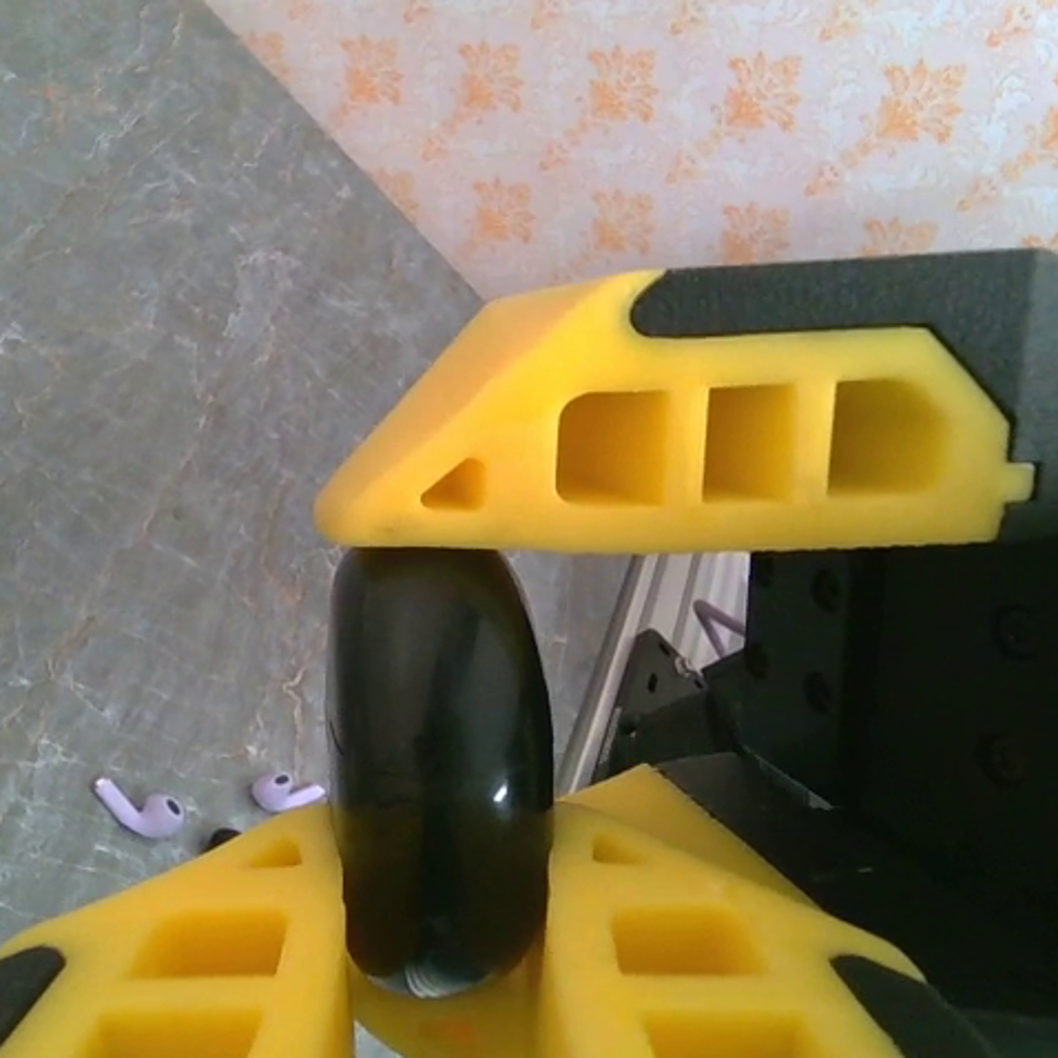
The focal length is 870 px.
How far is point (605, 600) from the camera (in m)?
0.563
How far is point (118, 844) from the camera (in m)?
0.298
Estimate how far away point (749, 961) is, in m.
0.062
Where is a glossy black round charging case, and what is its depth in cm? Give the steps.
Location: (430, 665)
Opposite edges: (440, 550), (440, 992)
Apparent size = 992 - 550 = 442 px
Real size ≈ 4.0 cm
Depth = focal length · real size / apparent size = 870 · 4.0 / 442 = 7.9 cm
